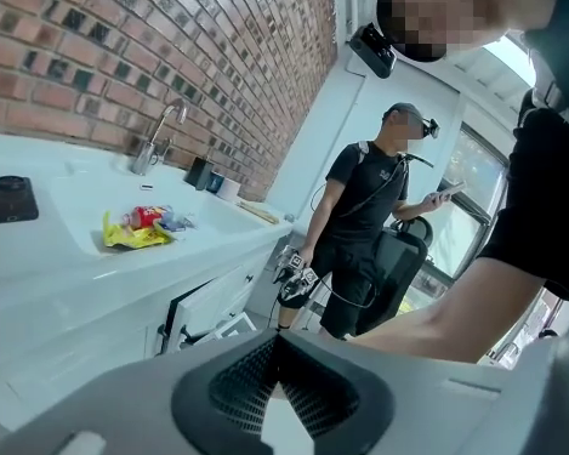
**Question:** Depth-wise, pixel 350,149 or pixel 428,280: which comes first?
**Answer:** Pixel 350,149 is closest.

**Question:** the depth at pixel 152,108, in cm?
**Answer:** 45.8 centimetres.

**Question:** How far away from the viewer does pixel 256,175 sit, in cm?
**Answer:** Around 140.7 centimetres.

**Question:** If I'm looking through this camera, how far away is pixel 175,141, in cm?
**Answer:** Depth: 61.4 centimetres.

